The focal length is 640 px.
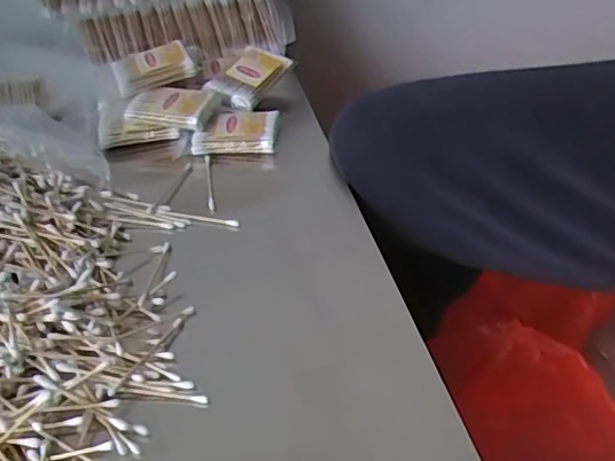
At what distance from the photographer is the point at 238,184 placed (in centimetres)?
57.3

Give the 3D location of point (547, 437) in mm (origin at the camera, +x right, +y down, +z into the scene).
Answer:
(248, 214, 663)

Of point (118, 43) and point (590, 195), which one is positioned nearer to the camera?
point (590, 195)

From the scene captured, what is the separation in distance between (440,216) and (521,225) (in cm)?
6.1

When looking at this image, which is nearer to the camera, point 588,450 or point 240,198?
point 240,198

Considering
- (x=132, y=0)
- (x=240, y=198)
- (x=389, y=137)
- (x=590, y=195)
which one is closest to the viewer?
(x=590, y=195)

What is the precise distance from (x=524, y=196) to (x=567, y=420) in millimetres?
329

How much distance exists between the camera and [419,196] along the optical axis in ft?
1.60

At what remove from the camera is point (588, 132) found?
431 millimetres

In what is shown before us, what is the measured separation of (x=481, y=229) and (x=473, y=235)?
0.01 metres

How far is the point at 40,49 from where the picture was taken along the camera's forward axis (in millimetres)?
743

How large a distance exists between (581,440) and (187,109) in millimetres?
515

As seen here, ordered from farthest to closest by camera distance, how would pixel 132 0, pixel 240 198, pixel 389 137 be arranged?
pixel 132 0 → pixel 240 198 → pixel 389 137

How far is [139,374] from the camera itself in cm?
38.8

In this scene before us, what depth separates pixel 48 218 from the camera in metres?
0.47

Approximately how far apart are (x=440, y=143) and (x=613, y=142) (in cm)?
11.5

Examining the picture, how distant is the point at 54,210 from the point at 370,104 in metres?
0.25

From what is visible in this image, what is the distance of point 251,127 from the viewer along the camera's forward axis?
1.879 ft

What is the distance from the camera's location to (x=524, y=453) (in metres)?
0.67

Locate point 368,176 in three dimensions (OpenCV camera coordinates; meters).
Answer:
(0.048, -0.043, 0.503)

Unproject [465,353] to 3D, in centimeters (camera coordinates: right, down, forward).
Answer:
(13.9, 10.9, 56.5)

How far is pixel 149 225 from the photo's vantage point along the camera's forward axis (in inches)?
19.75

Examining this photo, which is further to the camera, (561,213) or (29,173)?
(29,173)
